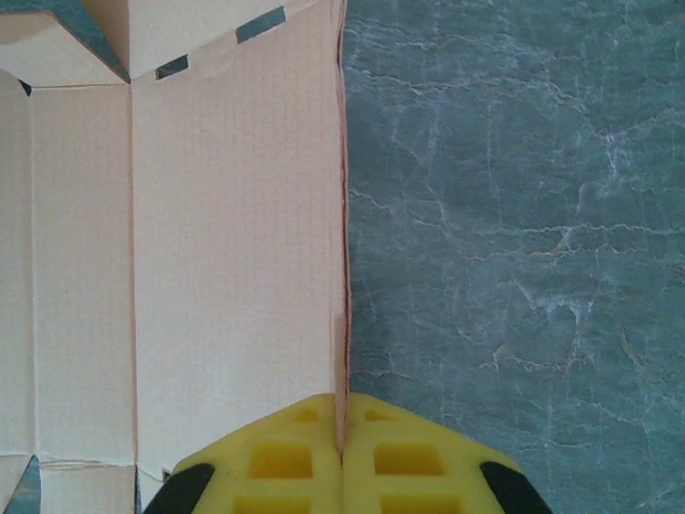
The point at <502, 72> appears at a camera distance of 18.0 cm.
The image puts the point at <142, 296> at a depth of 16.4 cm.
The depth at the point at <22, 258> is 16.4 cm.
